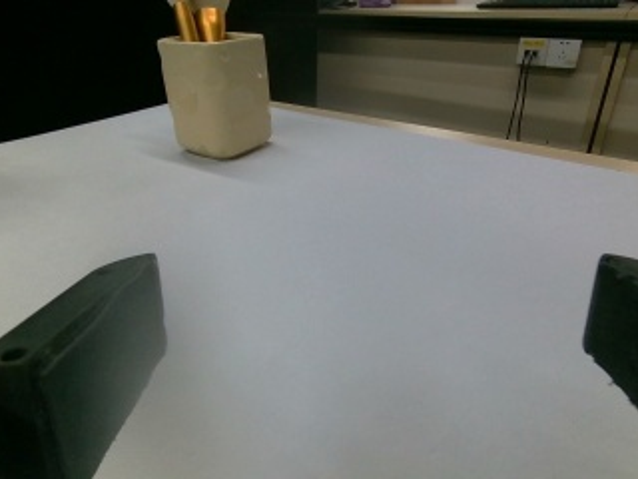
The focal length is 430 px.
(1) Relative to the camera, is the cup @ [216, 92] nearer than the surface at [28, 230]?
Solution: No.
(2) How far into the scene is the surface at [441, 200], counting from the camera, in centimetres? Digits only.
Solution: 33.9
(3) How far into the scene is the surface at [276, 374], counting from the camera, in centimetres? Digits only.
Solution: 19.4
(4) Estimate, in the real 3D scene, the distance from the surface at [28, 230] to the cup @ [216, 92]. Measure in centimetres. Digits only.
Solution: 18.9
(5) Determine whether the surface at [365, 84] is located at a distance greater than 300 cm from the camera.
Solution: No.
